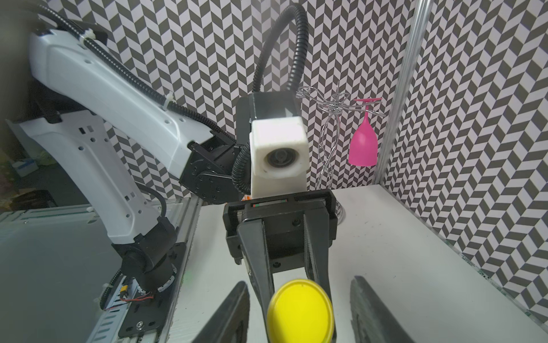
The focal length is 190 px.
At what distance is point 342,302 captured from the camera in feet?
1.348

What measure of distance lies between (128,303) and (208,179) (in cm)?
35.3

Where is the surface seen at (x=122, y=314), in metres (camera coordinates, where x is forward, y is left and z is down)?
(0.363, 0.314, 0.240)

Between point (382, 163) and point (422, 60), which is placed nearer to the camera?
point (422, 60)

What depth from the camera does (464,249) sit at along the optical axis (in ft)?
1.675

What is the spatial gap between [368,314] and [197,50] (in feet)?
2.087

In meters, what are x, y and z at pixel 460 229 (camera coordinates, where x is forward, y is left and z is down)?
(0.518, -0.472, 0.129)

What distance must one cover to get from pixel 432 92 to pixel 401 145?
0.184m

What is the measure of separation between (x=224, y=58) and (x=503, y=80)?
66.3 cm

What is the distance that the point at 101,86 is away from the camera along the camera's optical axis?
8.30 inches

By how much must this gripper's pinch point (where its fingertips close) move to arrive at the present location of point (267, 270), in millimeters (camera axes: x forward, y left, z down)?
(35, 18, 7)

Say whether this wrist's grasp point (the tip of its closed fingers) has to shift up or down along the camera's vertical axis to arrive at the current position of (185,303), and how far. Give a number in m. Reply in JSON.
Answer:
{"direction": "down", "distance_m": 0.186}

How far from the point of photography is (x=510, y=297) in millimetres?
423

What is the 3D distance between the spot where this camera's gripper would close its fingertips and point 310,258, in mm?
47

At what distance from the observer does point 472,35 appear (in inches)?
18.07

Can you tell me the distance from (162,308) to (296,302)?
40.7cm

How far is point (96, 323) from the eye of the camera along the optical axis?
35.0 cm

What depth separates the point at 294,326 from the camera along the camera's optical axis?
0.294 ft

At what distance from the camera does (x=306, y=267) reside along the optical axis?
0.149 metres

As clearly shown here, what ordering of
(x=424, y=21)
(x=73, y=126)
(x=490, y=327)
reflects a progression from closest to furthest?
1. (x=73, y=126)
2. (x=490, y=327)
3. (x=424, y=21)

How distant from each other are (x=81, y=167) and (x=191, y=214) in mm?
361

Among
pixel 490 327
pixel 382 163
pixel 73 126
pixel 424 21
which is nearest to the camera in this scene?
pixel 73 126

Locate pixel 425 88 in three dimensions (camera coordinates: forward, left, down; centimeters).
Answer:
(59.6, -43.0, -26.2)

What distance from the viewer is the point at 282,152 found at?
0.116m

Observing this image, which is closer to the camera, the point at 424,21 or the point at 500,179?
the point at 500,179

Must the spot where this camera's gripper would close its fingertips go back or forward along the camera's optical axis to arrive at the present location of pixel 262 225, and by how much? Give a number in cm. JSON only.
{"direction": "forward", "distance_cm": 5.5}

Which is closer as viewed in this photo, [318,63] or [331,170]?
[318,63]
